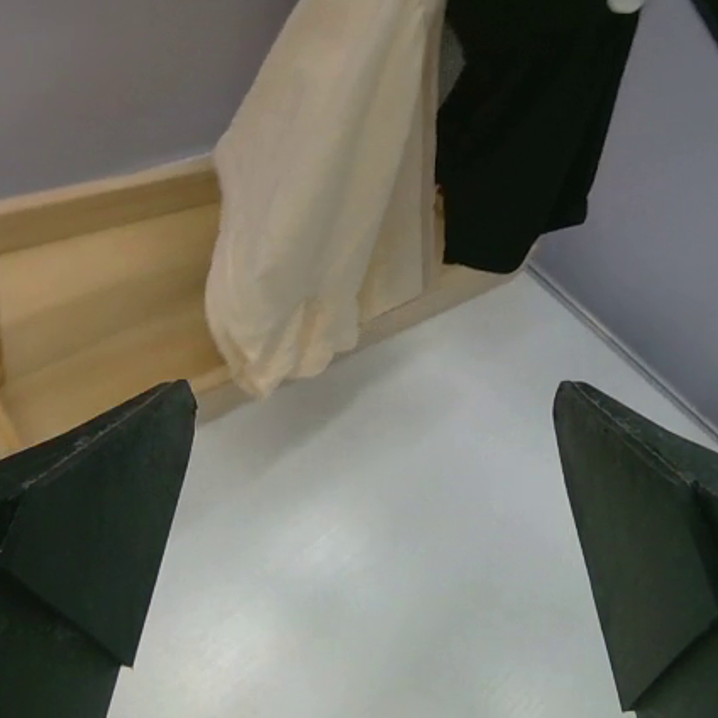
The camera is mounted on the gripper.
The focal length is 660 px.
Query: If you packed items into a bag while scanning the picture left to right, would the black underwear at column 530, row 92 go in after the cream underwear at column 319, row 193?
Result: yes
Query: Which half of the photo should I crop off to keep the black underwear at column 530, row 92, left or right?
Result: left
